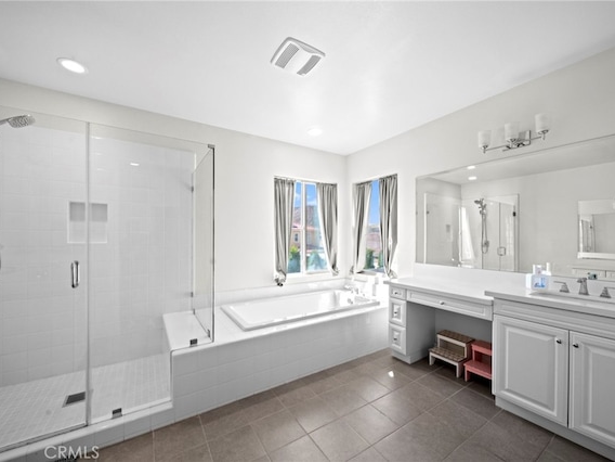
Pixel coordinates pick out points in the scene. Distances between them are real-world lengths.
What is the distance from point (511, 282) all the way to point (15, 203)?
384cm

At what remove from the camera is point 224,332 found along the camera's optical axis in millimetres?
2280

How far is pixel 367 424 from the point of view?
1829 mm

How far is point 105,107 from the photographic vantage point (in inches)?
99.0

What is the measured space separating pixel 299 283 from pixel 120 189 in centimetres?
239

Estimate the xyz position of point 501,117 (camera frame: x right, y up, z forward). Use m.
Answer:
(1.76, 1.03, 2.40)

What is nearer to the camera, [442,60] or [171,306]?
[442,60]

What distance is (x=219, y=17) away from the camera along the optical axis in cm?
157

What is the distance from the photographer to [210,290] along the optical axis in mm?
2483

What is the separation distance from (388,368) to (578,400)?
1348 millimetres

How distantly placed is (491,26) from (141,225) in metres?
2.91

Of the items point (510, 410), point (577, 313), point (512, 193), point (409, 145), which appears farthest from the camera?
point (409, 145)

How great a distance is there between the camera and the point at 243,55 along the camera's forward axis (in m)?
1.88

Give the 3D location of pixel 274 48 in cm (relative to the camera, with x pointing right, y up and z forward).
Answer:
(-23, 126, 181)

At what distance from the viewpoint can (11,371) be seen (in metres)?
1.80

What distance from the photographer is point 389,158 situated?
350cm

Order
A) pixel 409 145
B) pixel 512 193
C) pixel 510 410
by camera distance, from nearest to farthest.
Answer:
pixel 510 410 < pixel 512 193 < pixel 409 145

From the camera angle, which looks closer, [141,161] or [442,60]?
[442,60]

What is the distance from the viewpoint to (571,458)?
1.55 m

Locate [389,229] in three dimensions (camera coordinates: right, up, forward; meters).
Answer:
(1.08, 0.02, 3.48)

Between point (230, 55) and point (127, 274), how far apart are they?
1.92 m

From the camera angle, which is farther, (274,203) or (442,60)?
(274,203)

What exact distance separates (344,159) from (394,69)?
218 cm
